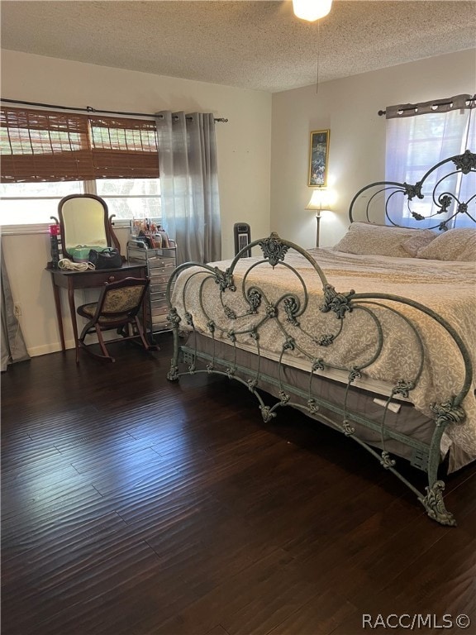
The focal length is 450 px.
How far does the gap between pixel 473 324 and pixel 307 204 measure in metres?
3.26

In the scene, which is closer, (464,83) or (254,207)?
(464,83)

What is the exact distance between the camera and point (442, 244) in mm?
3463

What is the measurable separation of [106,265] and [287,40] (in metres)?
2.26

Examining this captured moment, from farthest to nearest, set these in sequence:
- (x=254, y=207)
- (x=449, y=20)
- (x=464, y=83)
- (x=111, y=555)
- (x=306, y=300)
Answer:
1. (x=254, y=207)
2. (x=464, y=83)
3. (x=449, y=20)
4. (x=306, y=300)
5. (x=111, y=555)

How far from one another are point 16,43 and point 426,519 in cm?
402

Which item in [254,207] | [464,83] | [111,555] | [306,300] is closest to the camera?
[111,555]

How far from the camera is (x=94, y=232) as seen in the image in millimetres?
4070

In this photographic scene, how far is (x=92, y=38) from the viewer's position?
321 cm

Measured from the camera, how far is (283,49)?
351cm

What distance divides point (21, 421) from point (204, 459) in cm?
128

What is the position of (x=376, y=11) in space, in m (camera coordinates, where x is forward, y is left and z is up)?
(2.78, -0.86, 1.91)

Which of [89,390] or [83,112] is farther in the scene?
[83,112]

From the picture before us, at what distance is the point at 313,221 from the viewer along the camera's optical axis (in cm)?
509

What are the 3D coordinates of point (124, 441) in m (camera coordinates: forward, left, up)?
(2.60, 0.66, -0.72)

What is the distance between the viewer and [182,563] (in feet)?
5.73

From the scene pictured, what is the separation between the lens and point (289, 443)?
8.37 feet

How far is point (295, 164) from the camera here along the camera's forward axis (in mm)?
5156

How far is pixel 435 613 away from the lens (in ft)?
4.99

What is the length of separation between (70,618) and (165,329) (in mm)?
2880

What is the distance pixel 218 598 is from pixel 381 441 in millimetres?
1021

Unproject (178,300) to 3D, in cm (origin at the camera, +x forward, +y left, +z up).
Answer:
(323, 43, 12)

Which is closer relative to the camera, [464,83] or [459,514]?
[459,514]
